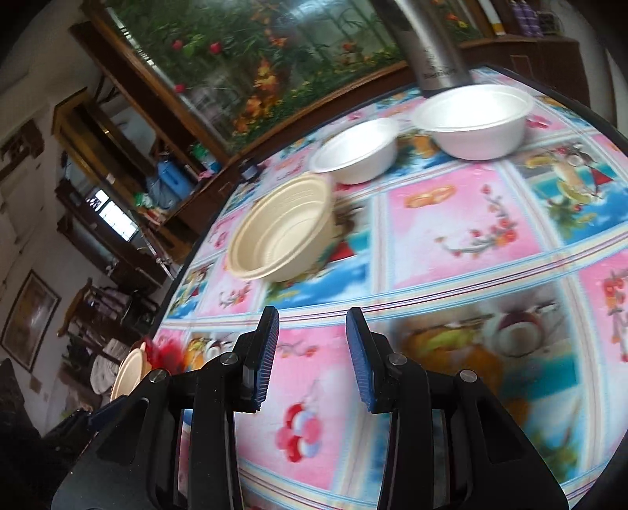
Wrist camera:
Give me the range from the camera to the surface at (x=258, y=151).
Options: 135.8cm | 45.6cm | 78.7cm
135.8cm
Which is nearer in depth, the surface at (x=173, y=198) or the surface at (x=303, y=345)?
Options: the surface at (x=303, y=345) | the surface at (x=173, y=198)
the surface at (x=303, y=345)
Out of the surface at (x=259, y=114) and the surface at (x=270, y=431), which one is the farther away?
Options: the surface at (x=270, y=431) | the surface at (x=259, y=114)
the surface at (x=259, y=114)
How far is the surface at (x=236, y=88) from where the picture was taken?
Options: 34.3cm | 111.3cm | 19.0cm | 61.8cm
111.3cm
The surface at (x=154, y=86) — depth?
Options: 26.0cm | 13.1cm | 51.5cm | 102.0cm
102.0cm
